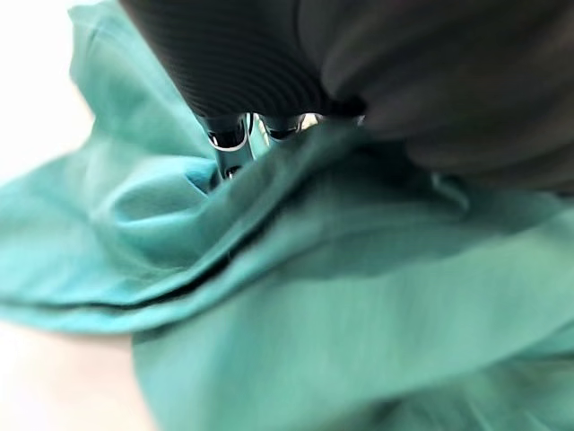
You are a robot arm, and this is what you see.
1. the point at (222, 93) or the point at (30, 417) nearer to camera
point at (222, 93)
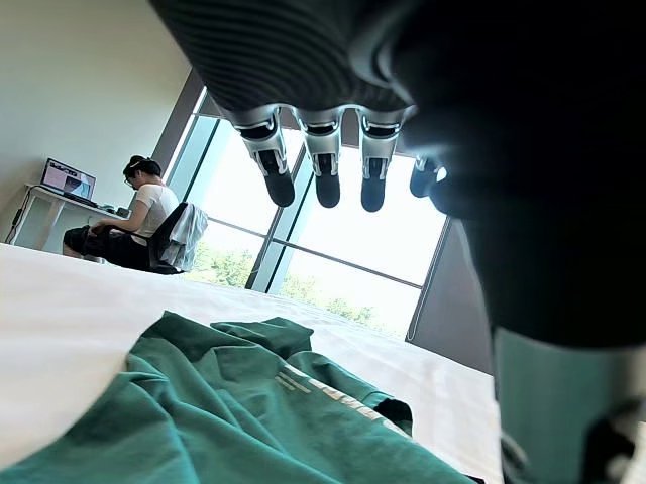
2. the point at (126, 422) or the point at (318, 413) nearer to camera
point at (126, 422)
